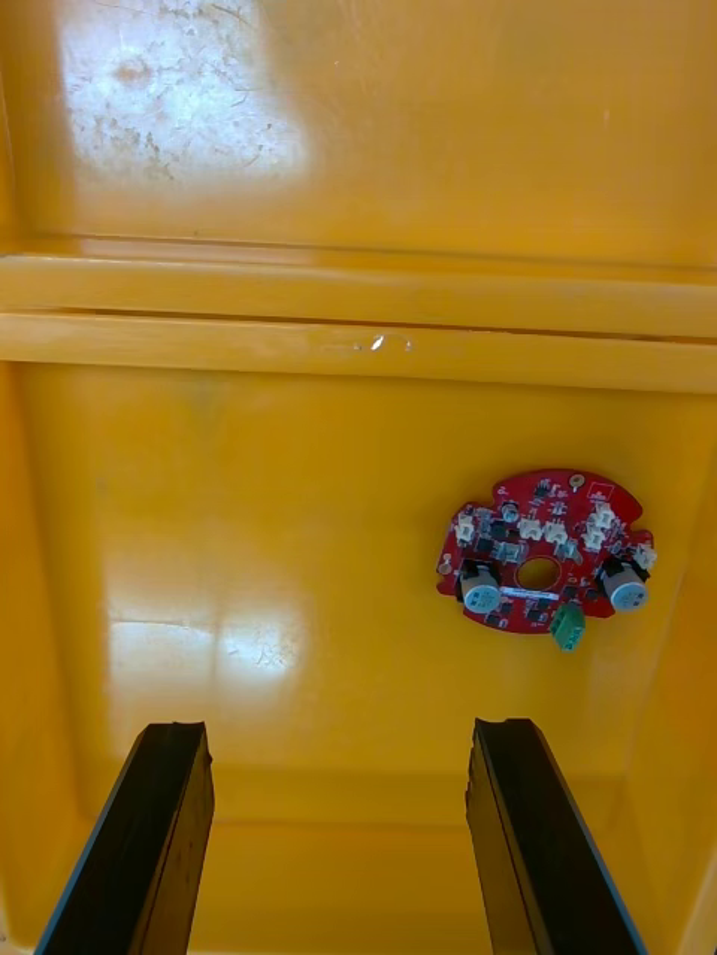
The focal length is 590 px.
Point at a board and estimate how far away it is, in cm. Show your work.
Location: (544, 552)
Endpoints: (451, 521), (645, 583)
Size in the image = √((645 − 451)² + (583 − 521)²) = 204 px
Real size ≈ 8.7 cm
Depth = focal length × real size / size in the image = 590 × 8.7 / 204 = 25.2 cm
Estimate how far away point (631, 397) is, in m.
0.24
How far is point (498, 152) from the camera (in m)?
0.21
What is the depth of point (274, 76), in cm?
20.6
